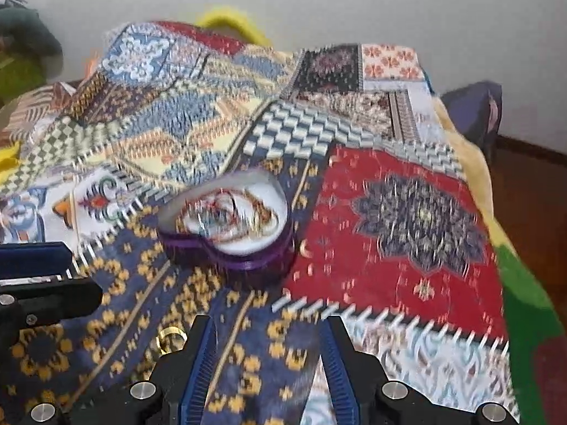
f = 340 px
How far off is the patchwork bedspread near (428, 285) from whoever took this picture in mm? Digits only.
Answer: 202
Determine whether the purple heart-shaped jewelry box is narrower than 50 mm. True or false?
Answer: False
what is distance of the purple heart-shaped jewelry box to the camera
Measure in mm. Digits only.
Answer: 201
